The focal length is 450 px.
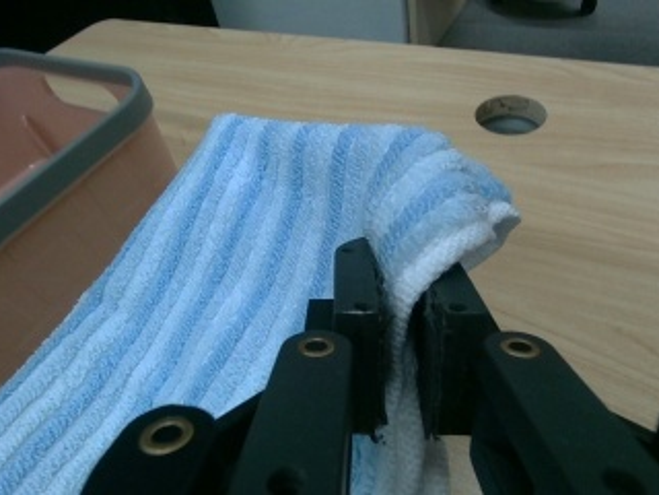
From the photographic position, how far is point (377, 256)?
9.9 centimetres

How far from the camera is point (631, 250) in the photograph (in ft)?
0.74

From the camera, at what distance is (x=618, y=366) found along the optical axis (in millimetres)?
191

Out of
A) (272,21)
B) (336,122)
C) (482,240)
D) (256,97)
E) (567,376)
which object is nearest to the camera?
(567,376)

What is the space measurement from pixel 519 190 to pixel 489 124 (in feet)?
0.23

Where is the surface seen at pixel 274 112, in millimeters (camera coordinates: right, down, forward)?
(-45, -112, 375)

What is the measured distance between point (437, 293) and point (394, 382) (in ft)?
0.07

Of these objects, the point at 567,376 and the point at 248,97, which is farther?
the point at 248,97

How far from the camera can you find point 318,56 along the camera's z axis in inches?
16.79

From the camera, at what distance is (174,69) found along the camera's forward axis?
464 mm

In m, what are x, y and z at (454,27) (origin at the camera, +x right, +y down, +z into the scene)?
(0.459, -0.806, 1.616)

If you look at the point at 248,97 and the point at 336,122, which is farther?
the point at 248,97

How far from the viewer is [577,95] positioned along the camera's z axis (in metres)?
0.32

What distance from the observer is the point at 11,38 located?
1.26 metres

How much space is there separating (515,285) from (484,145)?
11.7 centimetres

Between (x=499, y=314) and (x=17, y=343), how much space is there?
0.24 m

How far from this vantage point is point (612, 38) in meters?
1.39
